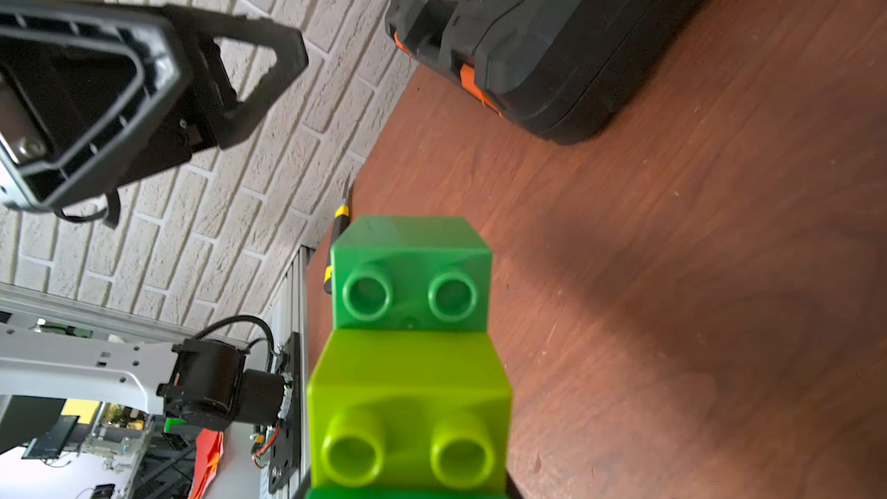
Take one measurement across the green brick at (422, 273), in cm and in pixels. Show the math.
Physical size ~ 4.0 cm
Edges: (333, 271), (490, 275)
Size in the image = sqrt((490 - 333)**2 + (275 - 271)**2) = 157 px
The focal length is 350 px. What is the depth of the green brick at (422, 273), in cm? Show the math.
Distance = focal length * physical size / size in the image = 350 * 4.0 / 157 = 8.9 cm
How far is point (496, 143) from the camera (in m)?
0.297
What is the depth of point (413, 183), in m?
0.402
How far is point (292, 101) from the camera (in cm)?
57.2
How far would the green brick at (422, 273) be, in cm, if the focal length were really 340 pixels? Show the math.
Distance = focal length * physical size / size in the image = 340 * 4.0 / 157 = 8.7 cm
